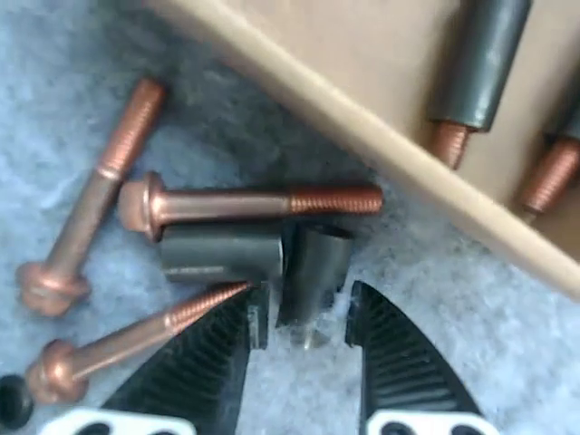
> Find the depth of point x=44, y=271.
11.7 centimeters.
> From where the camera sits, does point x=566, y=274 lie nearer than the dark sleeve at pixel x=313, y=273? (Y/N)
Y.
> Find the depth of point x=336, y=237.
11.6 centimeters.
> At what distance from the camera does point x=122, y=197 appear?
11.3 centimeters.
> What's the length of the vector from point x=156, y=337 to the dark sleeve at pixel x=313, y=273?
5.2 centimeters.
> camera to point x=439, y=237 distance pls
12.6 centimeters.
